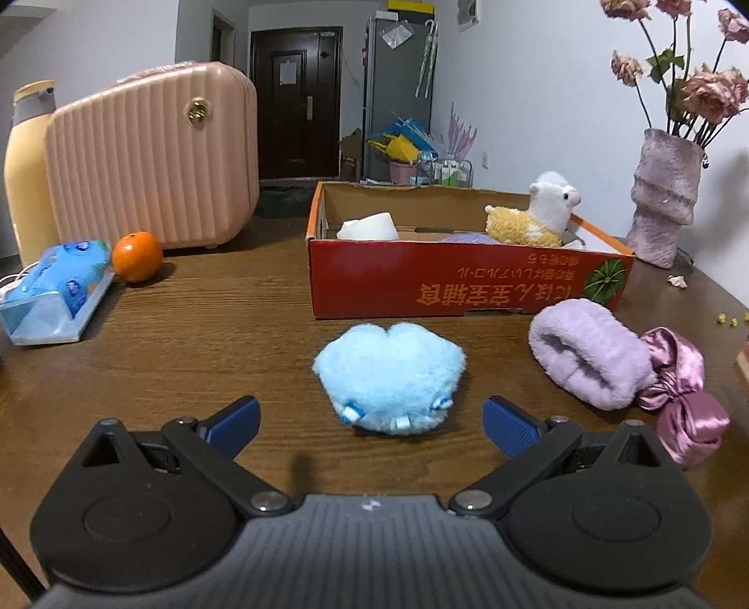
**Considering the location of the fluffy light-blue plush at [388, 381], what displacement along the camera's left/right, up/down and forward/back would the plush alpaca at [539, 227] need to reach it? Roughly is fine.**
left 19 cm, down 14 cm, back 20 cm

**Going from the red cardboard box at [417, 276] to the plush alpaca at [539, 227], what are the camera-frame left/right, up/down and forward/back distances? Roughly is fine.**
right 17 cm, up 7 cm, forward 11 cm

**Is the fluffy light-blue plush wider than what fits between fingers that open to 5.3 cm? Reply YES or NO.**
YES

